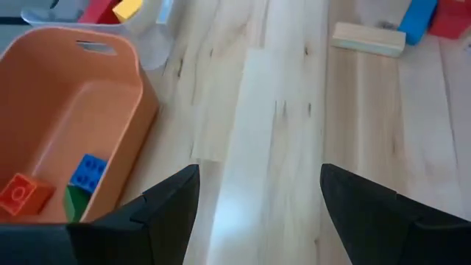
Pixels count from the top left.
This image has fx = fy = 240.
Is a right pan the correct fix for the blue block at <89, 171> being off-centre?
no
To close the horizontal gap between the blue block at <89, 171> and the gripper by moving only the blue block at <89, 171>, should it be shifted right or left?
right
